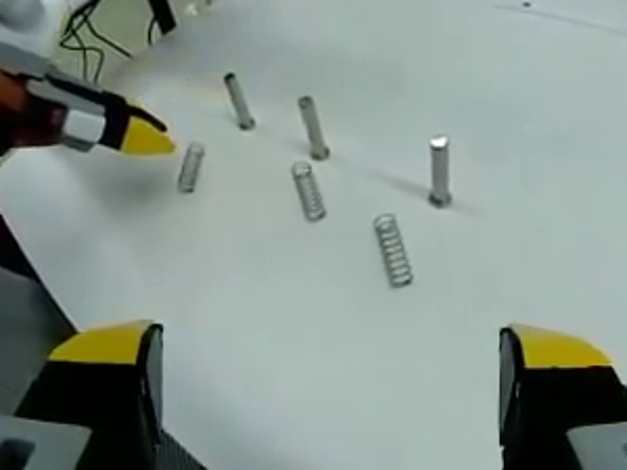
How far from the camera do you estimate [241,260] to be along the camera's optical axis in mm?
322

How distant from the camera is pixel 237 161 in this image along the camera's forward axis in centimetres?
38.9

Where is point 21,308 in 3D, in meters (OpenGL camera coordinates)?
(-0.246, -0.076, -0.318)

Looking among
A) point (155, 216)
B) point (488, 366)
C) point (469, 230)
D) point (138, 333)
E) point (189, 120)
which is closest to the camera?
point (138, 333)

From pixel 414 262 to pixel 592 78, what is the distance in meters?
0.273

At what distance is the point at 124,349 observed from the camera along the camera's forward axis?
3.77 inches

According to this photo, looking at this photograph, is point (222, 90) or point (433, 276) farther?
point (222, 90)

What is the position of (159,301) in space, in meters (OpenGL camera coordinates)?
(-0.112, -0.053, -0.312)

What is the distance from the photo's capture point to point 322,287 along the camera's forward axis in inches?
11.58

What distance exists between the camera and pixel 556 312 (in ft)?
0.792

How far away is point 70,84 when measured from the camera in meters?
0.314

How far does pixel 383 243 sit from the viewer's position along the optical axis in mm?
300

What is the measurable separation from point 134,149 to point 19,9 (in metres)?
0.146

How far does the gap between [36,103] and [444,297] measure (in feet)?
1.024

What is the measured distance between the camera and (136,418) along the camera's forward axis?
0.076 metres

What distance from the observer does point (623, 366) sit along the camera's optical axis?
0.207m

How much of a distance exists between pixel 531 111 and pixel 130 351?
1.211 ft

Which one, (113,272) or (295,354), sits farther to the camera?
(113,272)

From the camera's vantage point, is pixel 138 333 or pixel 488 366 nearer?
pixel 138 333

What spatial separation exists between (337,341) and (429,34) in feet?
1.209

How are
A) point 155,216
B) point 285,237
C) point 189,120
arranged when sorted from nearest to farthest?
1. point 285,237
2. point 155,216
3. point 189,120

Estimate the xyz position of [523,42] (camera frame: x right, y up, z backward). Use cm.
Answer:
(23.4, 20.2, -41.3)

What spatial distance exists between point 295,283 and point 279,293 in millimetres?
13
